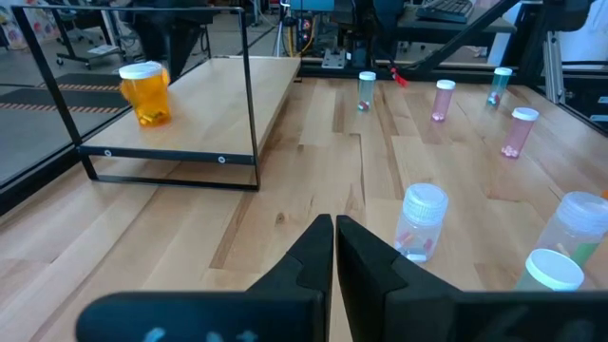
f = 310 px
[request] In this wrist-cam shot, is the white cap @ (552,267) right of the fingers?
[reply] yes
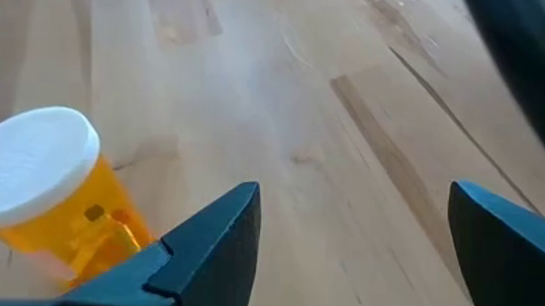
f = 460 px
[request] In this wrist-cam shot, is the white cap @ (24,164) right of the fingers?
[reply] no
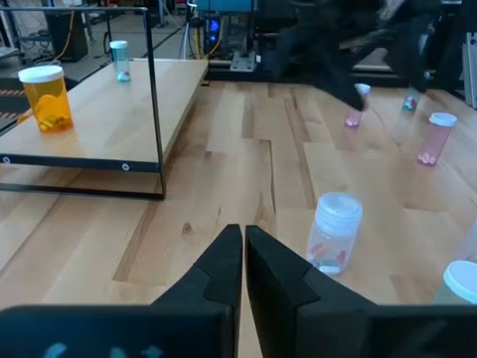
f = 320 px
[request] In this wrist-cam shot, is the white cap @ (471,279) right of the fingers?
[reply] yes
